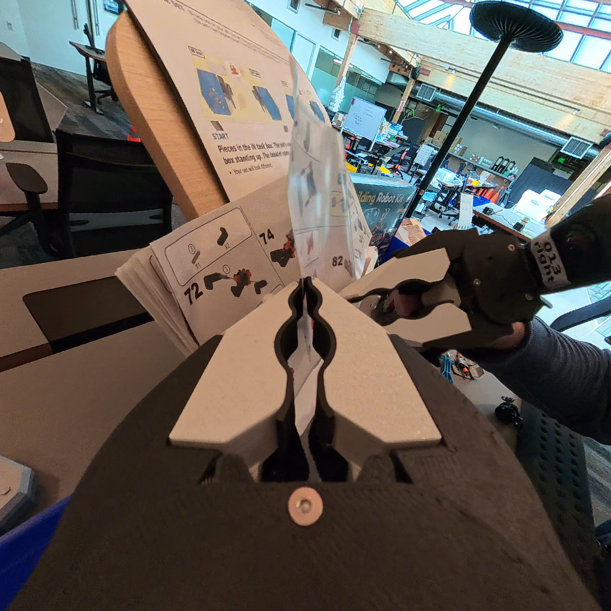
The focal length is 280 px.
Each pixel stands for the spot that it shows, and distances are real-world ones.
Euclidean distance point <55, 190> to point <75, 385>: 152.6cm.
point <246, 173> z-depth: 17.8cm.
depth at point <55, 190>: 135.0cm.
